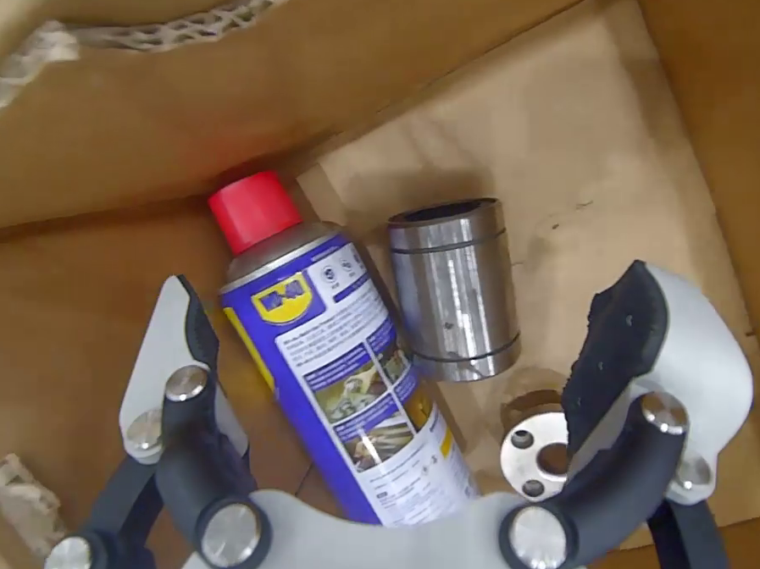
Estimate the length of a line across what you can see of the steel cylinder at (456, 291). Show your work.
Real size ≈ 4.9 cm
Edges: (396, 301), (512, 283)
Size in pixels = √((512 - 396)² + (301 - 283)²) = 117 px
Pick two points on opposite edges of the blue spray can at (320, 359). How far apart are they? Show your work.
Real size ≈ 5.7 cm
Edges: (271, 386), (391, 321)
Size in pixels = √((391 - 271)² + (386 - 321)²) = 136 px
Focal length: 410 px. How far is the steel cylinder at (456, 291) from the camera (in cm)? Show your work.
Depth = focal length × real size / size in pixels = 410 × 4.9 / 117 = 17.2 cm
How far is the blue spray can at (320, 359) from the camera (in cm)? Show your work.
Depth = focal length × real size / size in pixels = 410 × 5.7 / 136 = 17.2 cm
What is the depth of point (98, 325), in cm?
13.0
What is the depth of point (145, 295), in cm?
15.0
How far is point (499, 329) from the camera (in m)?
0.16
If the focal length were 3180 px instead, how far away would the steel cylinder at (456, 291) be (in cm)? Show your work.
Depth = focal length × real size / size in pixels = 3180 × 4.9 / 117 = 133.2 cm
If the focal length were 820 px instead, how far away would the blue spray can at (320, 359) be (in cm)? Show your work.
Depth = focal length × real size / size in pixels = 820 × 5.7 / 136 = 34.4 cm
